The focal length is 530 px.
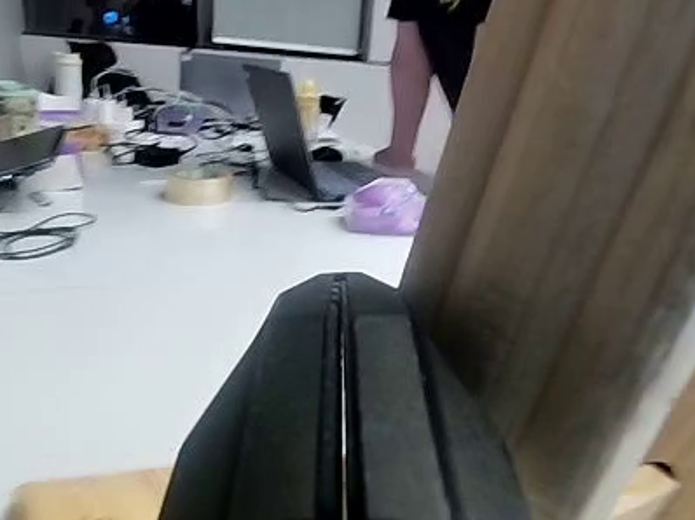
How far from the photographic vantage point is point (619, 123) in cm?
7.3

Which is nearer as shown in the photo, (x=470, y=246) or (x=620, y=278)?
(x=620, y=278)

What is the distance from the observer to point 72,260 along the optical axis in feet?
2.057

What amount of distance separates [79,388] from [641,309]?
42.8 centimetres

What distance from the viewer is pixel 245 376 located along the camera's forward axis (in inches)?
2.74

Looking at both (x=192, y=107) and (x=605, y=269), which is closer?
(x=605, y=269)

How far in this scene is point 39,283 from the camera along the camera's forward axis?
1.849 ft

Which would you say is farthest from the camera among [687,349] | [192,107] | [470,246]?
[192,107]

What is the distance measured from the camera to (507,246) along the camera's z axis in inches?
3.41

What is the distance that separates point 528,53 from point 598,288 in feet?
0.128

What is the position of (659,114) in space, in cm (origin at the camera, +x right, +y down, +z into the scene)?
(4.0, -1.9, 6.9)

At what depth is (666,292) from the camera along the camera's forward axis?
0.223ft

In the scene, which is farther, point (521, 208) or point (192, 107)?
point (192, 107)

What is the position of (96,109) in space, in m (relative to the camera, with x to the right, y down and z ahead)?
(-0.651, -0.392, 1.346)

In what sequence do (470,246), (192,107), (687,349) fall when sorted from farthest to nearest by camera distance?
(192,107)
(470,246)
(687,349)

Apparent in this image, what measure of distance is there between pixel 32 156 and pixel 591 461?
3.025 feet

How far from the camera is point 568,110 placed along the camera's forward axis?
79mm

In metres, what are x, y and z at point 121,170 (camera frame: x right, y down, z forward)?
(-0.459, -0.183, 1.055)

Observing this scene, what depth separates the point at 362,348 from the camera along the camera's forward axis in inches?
2.80

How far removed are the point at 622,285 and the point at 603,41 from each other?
3.4 cm

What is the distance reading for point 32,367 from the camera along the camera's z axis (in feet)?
1.392

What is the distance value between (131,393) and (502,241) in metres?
0.391
